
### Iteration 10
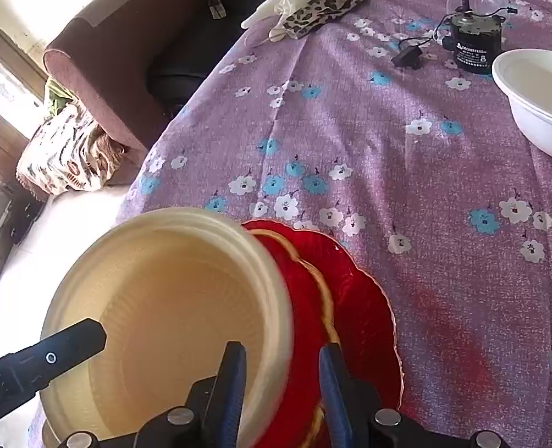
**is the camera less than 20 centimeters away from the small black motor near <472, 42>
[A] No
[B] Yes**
[A]


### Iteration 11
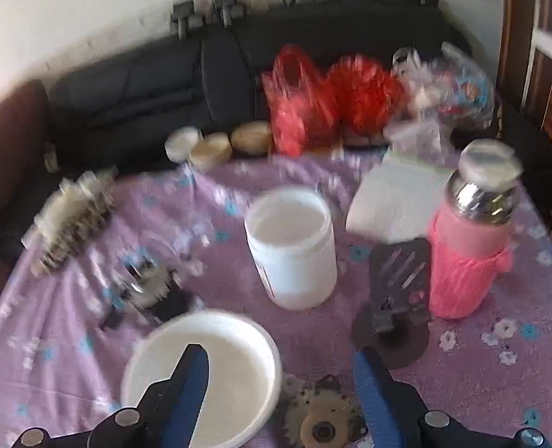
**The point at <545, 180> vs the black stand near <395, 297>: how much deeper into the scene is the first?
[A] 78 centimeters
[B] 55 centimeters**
[B]

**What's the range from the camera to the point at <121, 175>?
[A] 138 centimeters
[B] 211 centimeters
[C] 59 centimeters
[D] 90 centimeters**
[A]


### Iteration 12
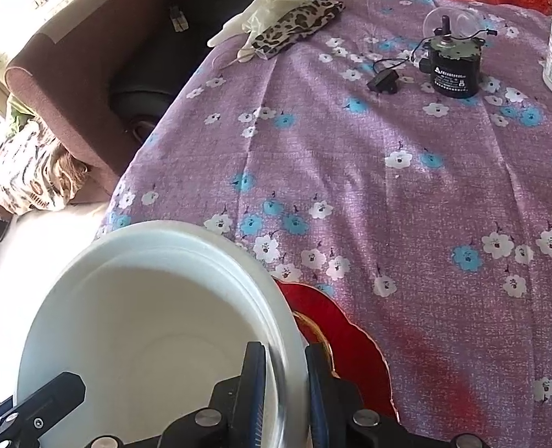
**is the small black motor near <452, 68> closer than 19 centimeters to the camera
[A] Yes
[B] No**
[B]

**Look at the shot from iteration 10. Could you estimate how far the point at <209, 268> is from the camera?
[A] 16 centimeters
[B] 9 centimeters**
[A]

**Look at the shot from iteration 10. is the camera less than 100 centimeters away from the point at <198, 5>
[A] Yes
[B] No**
[B]


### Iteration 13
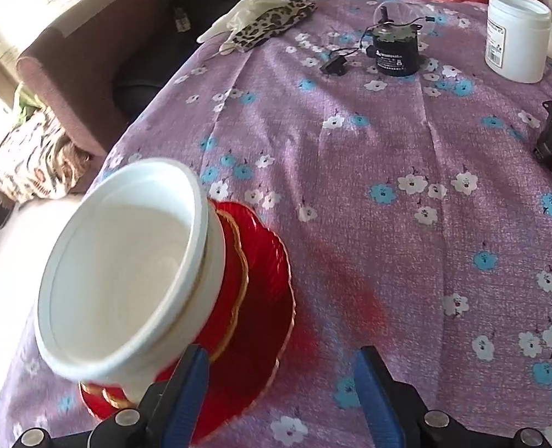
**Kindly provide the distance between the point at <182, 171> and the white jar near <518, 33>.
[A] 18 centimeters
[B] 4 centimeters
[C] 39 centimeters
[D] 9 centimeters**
[C]

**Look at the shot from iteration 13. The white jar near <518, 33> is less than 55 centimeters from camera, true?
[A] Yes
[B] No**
[A]

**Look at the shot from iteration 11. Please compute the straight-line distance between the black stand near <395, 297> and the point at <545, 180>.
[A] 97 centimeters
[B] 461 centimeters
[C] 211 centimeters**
[A]

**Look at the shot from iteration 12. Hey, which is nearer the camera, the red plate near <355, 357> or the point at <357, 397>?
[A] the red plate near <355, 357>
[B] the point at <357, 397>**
[B]

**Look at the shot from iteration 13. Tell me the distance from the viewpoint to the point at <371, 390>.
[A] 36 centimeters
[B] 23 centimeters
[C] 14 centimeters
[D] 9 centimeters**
[D]

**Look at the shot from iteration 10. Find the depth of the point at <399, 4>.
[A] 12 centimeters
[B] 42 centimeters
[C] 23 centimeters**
[B]

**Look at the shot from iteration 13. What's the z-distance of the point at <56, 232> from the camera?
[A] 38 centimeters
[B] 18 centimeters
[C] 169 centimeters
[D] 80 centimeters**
[C]

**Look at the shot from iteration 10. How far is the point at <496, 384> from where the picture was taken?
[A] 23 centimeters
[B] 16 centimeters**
[B]

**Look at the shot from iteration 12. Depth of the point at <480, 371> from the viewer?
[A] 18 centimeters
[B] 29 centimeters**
[A]

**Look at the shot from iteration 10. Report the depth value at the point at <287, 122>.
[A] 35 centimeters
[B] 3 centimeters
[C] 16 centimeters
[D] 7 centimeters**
[A]

